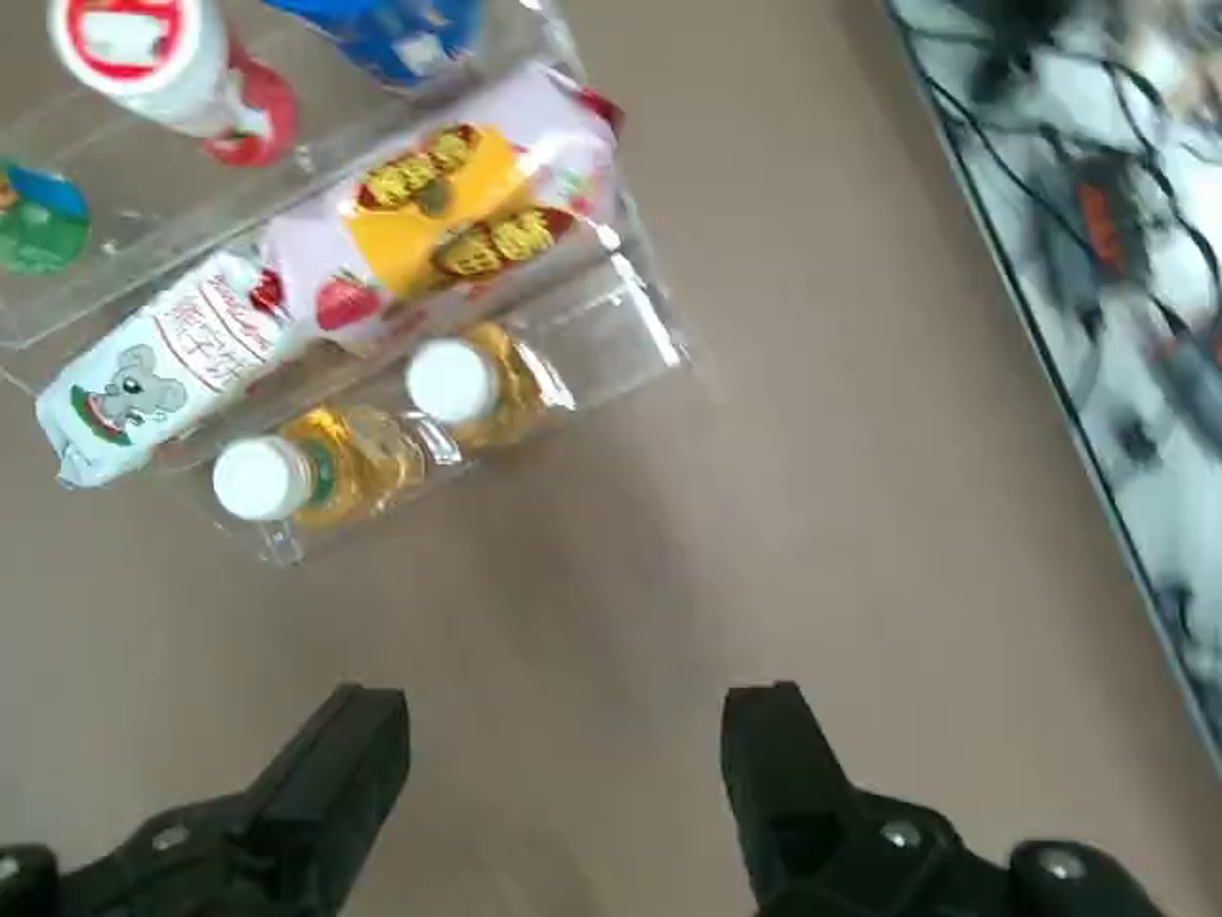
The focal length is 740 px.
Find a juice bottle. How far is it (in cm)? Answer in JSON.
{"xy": [333, 469], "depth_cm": 39.0}
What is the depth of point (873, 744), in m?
0.504
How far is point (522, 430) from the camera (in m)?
0.472
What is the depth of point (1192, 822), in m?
0.497
